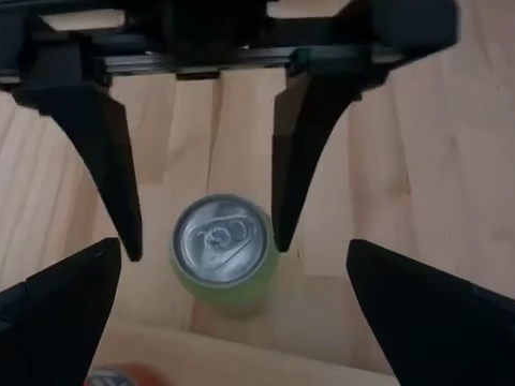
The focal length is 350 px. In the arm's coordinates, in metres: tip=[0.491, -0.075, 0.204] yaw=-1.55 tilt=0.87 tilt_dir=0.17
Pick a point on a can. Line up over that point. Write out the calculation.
Can: at (223, 255)
Where the gripper would land: (262, 338)
Offset right in the image ≈ -0.013 m
Offset up in the image ≈ 0.027 m
Image right, in the arm's axes = (cos(yaw), sin(yaw)) = (cos(-1.55), sin(-1.55)) = (0.021, -1.000)
Image up, in the arm's axes = (-sin(yaw), cos(yaw)) = (1.000, 0.021)
Move = offset right × image right + offset up × image up = -0.013 × (0.021, -1.000) + 0.027 × (1.000, 0.021) = (0.027, 0.014) m
Goal = tip + move = (0.491, -0.075) + (0.027, 0.014) = (0.518, -0.061) m
Distance to move = √(0.027² + 0.014²) = 0.030 m
Lined up before the move (within 0.02 m)? 0.030 ≥ 0.02, so no
